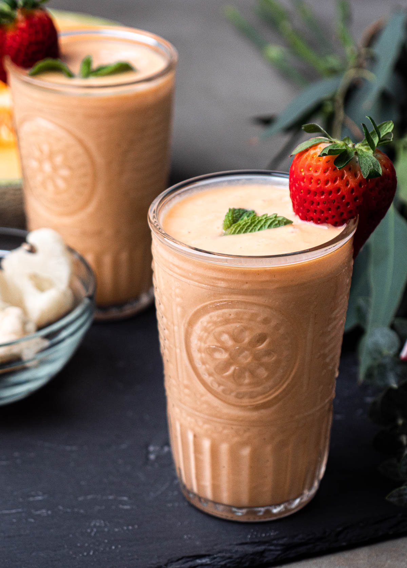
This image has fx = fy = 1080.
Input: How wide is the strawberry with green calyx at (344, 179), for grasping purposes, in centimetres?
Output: 4.0 cm
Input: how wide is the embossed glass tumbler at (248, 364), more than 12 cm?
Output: No
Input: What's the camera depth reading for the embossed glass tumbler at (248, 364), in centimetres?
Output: 41.2 cm
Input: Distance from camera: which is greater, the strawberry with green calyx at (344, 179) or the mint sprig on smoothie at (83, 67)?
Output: The mint sprig on smoothie
